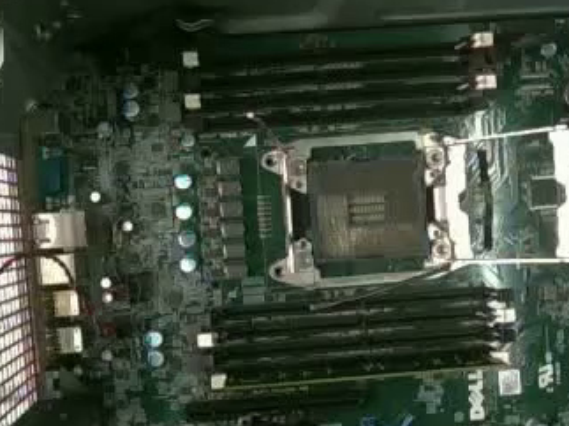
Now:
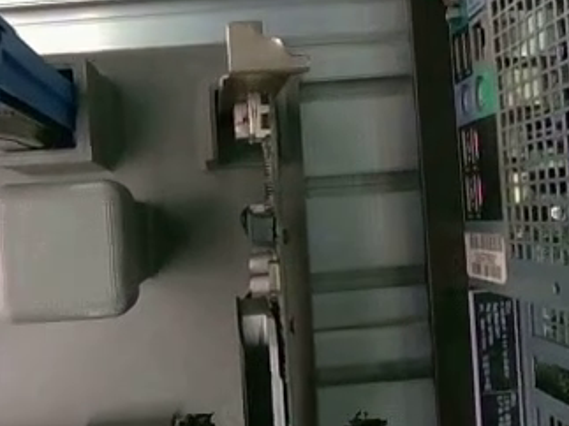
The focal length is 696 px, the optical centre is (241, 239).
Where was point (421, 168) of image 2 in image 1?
hidden
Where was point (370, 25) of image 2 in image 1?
out of view
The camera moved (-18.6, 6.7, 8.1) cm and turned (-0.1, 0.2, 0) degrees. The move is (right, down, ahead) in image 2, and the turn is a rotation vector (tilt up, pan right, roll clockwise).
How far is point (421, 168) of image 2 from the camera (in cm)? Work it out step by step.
In image 1: hidden, so can't triangulate
Depth ~ 27.4 cm
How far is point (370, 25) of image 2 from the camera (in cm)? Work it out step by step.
In image 1: out of view, so can't triangulate
Depth ~ 28.5 cm
